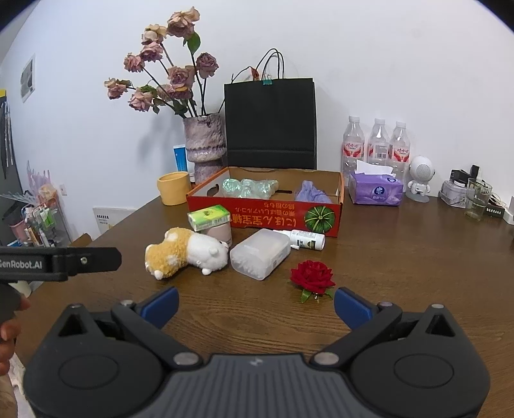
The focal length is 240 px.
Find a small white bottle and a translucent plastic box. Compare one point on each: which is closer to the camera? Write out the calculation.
Small white bottle: pixel (305, 240), depth ≈ 41.3 cm
Translucent plastic box: pixel (262, 254), depth ≈ 35.0 cm
Comparison: 35.0 < 41.3
Closer to the camera: translucent plastic box
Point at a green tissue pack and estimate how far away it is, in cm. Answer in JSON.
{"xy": [209, 217], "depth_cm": 40.3}
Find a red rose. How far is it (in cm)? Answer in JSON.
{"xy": [312, 277], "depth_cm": 31.6}
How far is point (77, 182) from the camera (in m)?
1.17
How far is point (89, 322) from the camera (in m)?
0.06
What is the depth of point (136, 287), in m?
0.36
